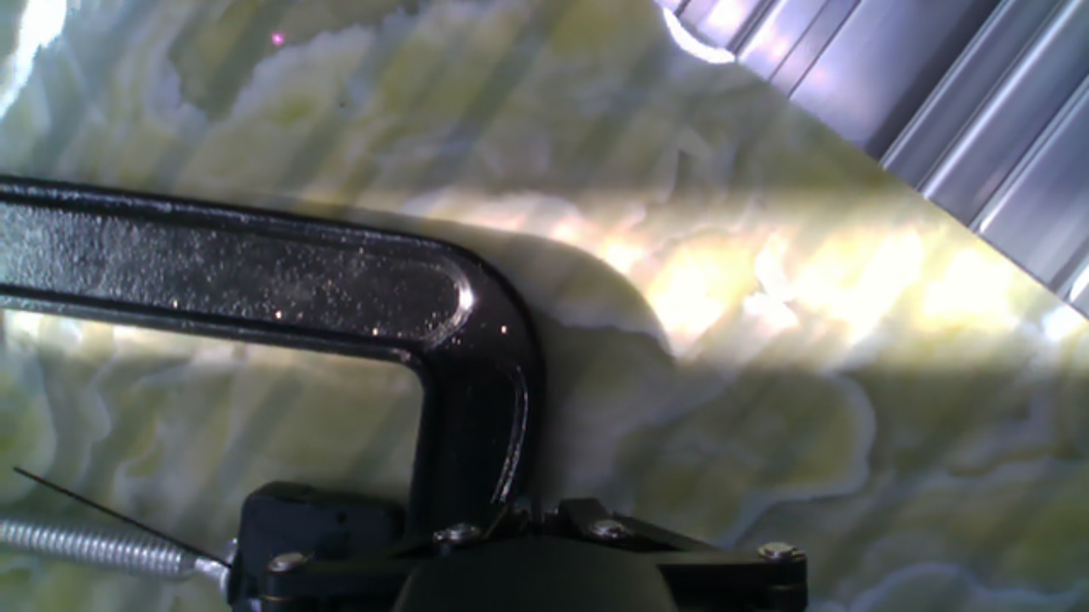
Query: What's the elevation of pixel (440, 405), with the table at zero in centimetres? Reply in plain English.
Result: Its height is 1.8 cm.
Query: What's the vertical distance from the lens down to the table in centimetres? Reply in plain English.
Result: The camera is at 26.7 cm.
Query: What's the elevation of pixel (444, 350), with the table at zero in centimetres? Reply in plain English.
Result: Its height is 1.7 cm.
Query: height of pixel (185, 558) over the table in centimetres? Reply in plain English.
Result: Its height is 1.8 cm.
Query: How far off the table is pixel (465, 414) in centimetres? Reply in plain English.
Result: Its height is 1.7 cm.
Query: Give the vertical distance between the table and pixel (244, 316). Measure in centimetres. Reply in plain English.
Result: It's 1.5 cm up.
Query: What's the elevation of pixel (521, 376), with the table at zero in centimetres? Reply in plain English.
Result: Its height is 1.7 cm.
